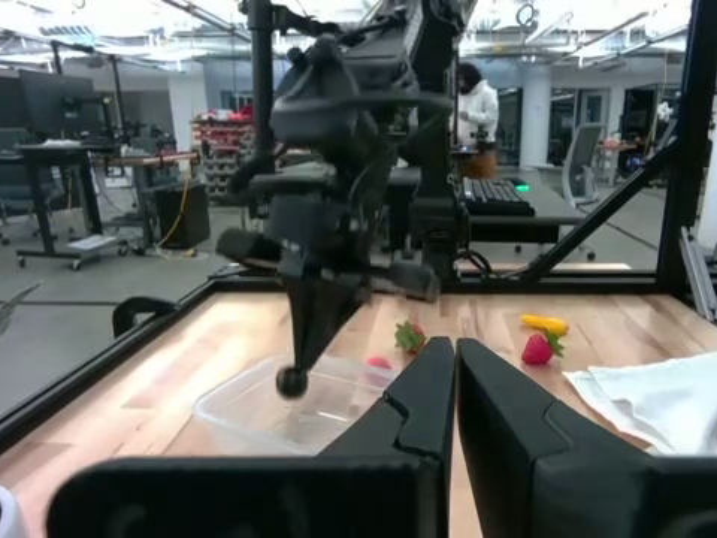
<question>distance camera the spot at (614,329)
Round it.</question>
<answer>25 inches</answer>
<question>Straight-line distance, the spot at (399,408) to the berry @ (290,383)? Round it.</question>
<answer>15 inches</answer>
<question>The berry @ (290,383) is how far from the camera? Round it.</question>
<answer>17 inches</answer>
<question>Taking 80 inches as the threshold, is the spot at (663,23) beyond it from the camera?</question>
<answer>yes</answer>
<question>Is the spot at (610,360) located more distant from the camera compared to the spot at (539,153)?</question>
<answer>no</answer>
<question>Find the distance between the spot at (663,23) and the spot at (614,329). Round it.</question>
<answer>200 inches</answer>
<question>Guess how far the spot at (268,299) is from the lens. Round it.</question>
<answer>35 inches</answer>
